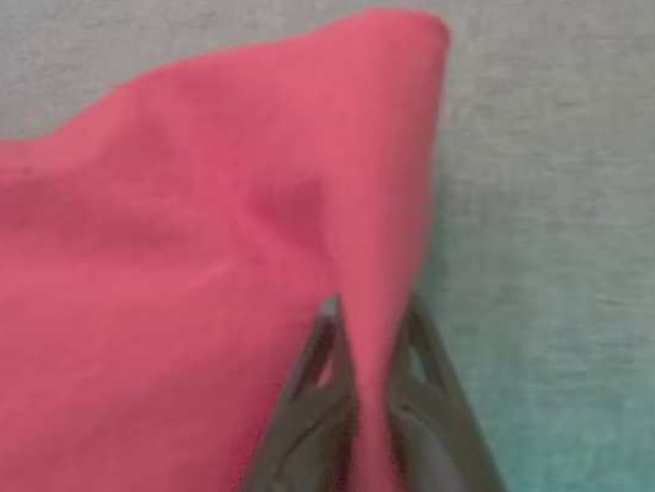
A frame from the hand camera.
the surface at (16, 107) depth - 0.183 m
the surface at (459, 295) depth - 0.122 m
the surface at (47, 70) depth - 0.190 m
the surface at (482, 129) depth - 0.142 m
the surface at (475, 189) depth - 0.134 m
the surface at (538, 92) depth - 0.146 m
